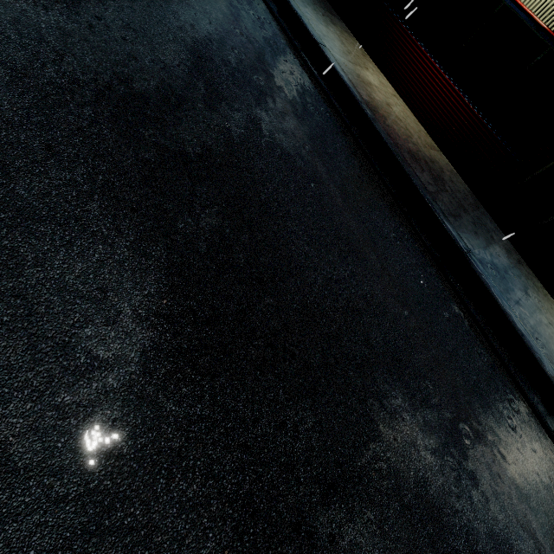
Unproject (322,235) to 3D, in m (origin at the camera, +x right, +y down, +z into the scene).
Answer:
(0.51, -0.46, 3.08)

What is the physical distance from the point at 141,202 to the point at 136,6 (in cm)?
304

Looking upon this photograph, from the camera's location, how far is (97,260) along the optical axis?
1.74 metres

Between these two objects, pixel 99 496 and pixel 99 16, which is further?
pixel 99 16

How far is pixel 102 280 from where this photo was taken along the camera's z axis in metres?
1.70

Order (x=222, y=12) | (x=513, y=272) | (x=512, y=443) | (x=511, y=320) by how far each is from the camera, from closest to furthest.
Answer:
(x=512, y=443) < (x=511, y=320) < (x=222, y=12) < (x=513, y=272)

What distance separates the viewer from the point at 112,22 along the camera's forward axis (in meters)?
2.95

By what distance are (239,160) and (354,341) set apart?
2185 mm

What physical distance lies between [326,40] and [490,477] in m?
8.00

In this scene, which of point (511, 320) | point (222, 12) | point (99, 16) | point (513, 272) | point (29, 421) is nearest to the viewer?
point (29, 421)

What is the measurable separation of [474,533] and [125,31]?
577cm

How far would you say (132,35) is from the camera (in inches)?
119

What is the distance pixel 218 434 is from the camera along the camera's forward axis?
1.63 m

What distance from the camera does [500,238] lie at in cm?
579

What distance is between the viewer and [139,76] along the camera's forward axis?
276cm

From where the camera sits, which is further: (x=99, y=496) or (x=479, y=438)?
(x=479, y=438)

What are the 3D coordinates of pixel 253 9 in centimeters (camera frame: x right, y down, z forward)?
(-47, -524, 541)

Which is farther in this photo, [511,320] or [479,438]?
[511,320]

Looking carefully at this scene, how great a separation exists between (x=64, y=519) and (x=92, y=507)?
0.10m

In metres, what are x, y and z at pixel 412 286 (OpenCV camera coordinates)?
(1.75, 0.12, 3.57)

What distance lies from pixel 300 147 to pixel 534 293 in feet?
17.0

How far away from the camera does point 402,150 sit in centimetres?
516

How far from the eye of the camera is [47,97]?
2.11 m
